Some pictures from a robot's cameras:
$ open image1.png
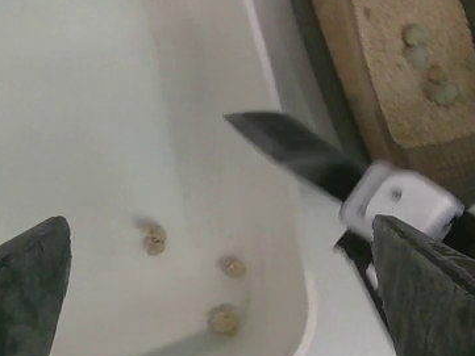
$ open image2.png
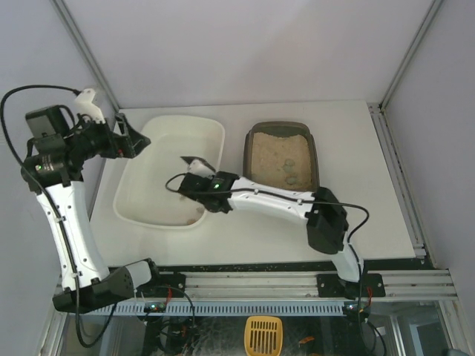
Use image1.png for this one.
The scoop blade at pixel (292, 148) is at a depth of 33cm.
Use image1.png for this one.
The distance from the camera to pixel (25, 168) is 49cm.
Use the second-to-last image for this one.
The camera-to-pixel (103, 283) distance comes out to 49cm.
